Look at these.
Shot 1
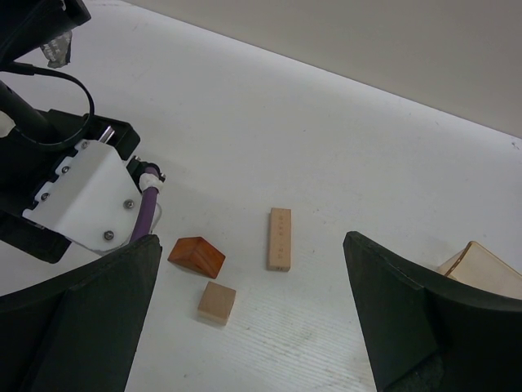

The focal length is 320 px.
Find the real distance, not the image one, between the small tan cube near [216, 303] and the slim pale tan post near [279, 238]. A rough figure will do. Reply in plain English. I'd say 10 centimeters.
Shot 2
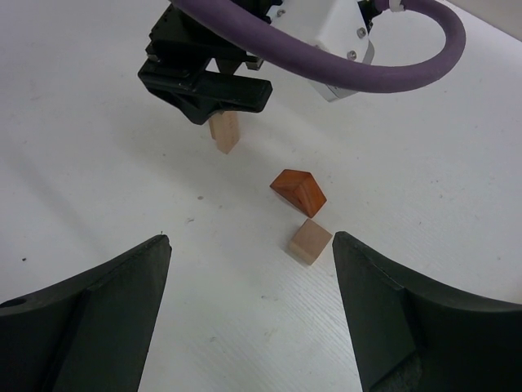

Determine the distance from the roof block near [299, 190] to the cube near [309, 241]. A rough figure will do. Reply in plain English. approx 5 centimeters
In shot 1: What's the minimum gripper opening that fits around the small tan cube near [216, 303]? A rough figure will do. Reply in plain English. Probably around 3 centimeters.
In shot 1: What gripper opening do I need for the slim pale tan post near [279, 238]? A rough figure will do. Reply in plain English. My estimate is 3 centimeters.
